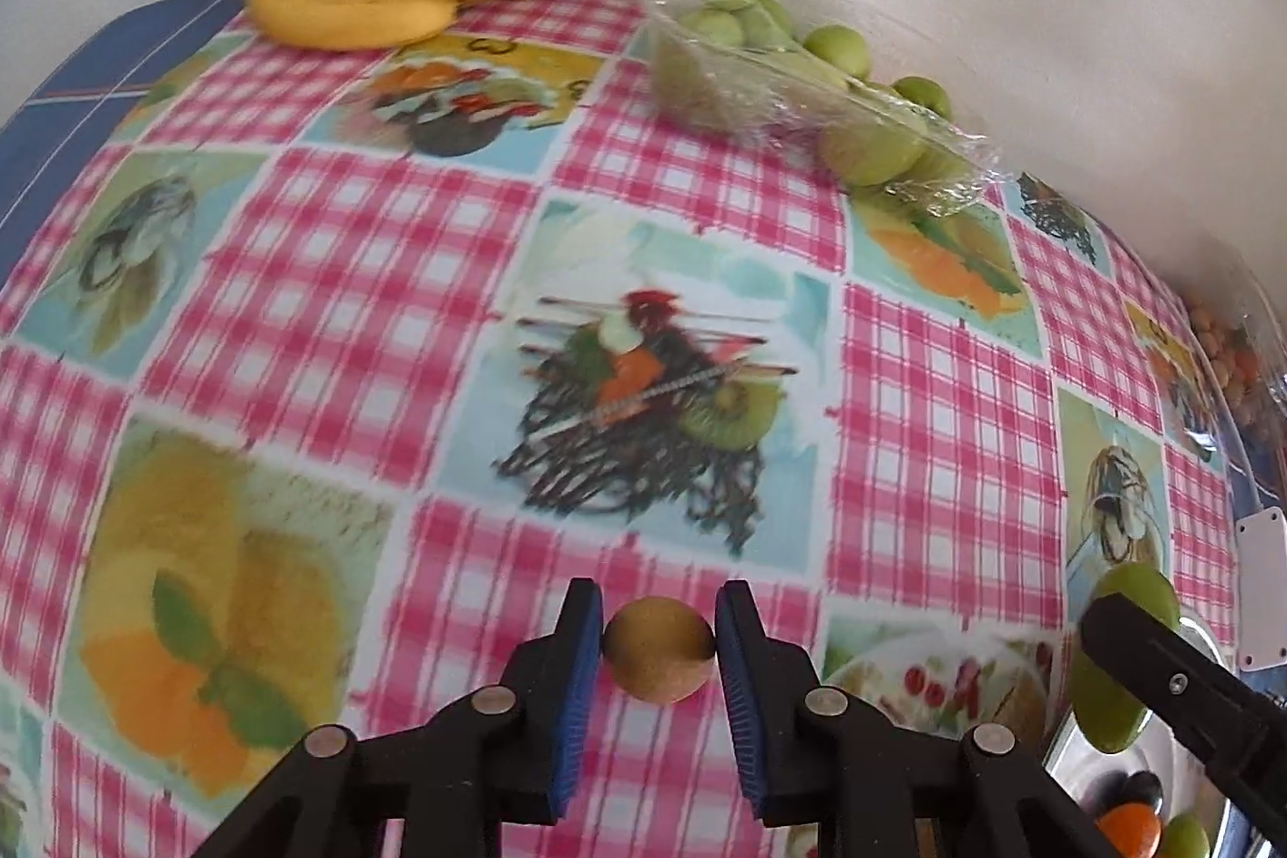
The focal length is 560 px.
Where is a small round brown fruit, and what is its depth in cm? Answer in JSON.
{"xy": [654, 642], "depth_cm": 11.8}
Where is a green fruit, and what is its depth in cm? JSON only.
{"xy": [842, 46], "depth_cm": 23.5}
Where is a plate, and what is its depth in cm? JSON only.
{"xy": [1075, 761], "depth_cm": 15.7}
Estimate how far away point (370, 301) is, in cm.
16.8
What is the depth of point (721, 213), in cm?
20.9
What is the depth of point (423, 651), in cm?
13.6
